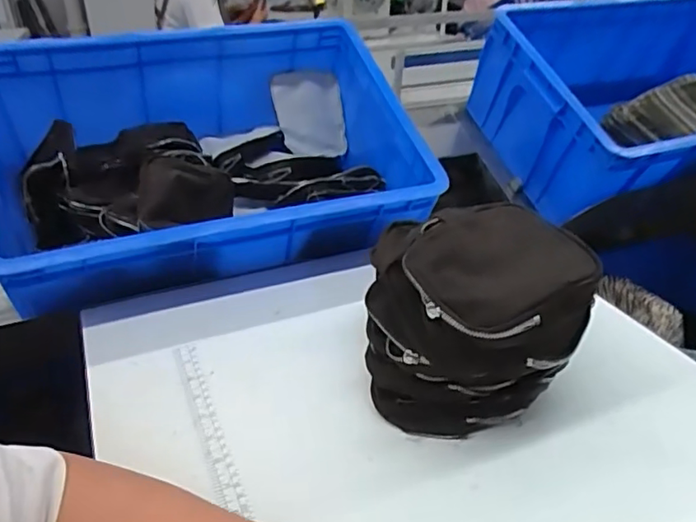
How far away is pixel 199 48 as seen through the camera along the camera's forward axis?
800mm

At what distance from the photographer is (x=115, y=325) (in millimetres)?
592

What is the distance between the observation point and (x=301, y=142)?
2.928 ft

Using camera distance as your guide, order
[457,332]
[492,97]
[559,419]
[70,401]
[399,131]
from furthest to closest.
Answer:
1. [492,97]
2. [399,131]
3. [70,401]
4. [559,419]
5. [457,332]

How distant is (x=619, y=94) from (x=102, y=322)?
1102mm

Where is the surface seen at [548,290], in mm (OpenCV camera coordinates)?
(151, 22, 440)

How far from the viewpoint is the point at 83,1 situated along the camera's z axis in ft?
7.538

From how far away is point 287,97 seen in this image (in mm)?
864

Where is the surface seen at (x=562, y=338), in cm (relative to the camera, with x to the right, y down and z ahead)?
(16.5, 6.0, 44.9)

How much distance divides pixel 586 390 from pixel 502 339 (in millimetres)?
153

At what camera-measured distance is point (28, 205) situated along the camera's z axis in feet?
2.293

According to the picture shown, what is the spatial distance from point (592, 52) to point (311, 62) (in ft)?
1.895

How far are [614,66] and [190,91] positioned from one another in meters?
0.824

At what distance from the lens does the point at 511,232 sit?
1.582 feet

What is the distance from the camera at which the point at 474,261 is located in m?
0.460

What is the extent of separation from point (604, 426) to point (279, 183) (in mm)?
507

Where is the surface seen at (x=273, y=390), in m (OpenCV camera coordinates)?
(-0.067, 0.115, 0.510)

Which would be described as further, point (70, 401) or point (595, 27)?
point (595, 27)

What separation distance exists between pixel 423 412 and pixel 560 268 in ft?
0.516

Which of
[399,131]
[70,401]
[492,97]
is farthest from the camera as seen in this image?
[492,97]

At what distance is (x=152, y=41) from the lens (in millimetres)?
772

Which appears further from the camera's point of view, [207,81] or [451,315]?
[207,81]
